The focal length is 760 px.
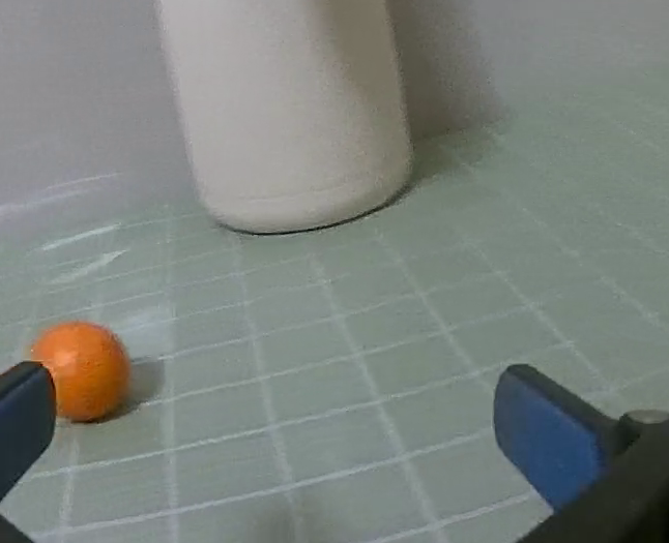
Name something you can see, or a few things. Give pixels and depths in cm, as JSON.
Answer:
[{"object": "mandarin", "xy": [82, 371], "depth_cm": 26.3}]

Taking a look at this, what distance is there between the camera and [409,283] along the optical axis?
1.097 ft

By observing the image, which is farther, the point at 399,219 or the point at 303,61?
the point at 399,219

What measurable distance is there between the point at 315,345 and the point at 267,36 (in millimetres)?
157

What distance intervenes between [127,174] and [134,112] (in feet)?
0.142

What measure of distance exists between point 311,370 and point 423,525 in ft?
0.314

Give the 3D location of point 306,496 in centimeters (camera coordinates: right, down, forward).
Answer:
(-0.8, 6.7, 22.1)

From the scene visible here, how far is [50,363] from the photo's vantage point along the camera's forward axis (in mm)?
264

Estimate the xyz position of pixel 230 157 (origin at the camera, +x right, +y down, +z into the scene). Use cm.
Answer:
(-5.5, -6.0, 39.9)

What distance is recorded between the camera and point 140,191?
0.514 metres

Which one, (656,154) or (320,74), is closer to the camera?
(320,74)

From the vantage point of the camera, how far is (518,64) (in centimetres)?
52.4

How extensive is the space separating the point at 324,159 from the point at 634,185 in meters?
0.166

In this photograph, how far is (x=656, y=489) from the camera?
0.252 feet

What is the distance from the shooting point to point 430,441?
0.773 feet

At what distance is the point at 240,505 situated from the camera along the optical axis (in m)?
0.222

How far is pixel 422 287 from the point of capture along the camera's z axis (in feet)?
1.082
